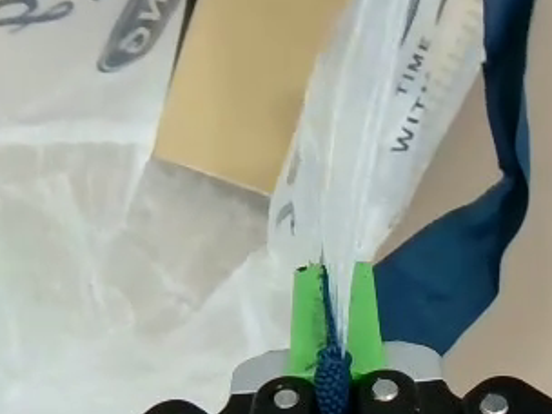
In this image, the depth of pixel (x=531, y=285) is roughly 0.384 m.
The distance from the camera to pixel (x=474, y=193) is 0.375 m.
The distance from the camera to pixel (x=525, y=402) comes out to 0.097 m.
The distance from the camera to pixel (x=458, y=171) comes out to 0.375 m.
The distance between the lens and pixel (x=523, y=291) is 0.386 m.
Measured from the camera, pixel (x=534, y=340) is 0.391 m away.
The image puts pixel (x=487, y=342) at a depth of 0.399 m.
